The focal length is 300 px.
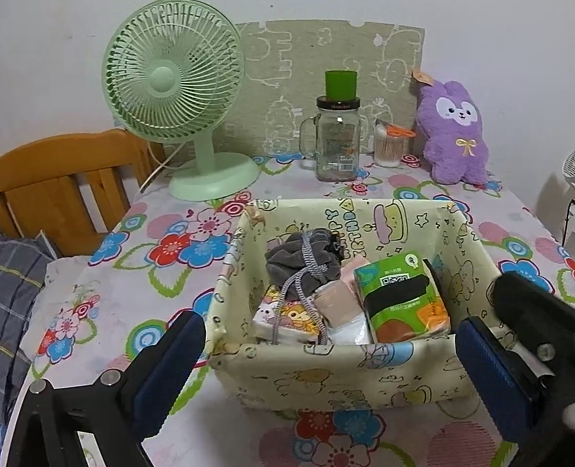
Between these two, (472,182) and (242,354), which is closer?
(242,354)

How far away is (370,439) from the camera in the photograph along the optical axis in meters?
0.18

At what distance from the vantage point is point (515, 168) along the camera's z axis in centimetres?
60.6

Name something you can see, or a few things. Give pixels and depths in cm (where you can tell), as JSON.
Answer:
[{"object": "green desk fan", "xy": [179, 96], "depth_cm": 35.4}, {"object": "wooden headboard", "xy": [51, 184]}, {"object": "toothpick jar", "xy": [389, 145], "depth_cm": 52.5}, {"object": "pale yellow cartoon-print fabric bin", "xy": [350, 380], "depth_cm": 15.6}, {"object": "pink packet", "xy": [335, 301], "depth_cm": 21.1}, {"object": "grey drawstring pouch", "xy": [301, 259], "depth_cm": 21.7}]

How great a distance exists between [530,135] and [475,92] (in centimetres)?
21.4

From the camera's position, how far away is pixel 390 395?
17.4 cm

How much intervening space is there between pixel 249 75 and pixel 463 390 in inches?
23.70

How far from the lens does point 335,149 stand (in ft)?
1.55

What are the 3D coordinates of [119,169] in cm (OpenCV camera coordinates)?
(-41.6, -15.1, 64.6)

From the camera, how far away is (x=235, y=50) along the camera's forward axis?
0.34m

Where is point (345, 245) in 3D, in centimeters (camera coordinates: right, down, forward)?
(5.5, 1.1, 28.0)

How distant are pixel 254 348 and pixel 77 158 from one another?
2.398 feet

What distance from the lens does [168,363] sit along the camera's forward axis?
3.30 inches

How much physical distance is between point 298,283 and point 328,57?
0.49 metres

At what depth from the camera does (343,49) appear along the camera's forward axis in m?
0.50

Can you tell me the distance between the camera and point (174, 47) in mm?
313

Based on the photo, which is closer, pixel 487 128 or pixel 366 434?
pixel 366 434

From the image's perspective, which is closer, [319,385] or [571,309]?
[571,309]
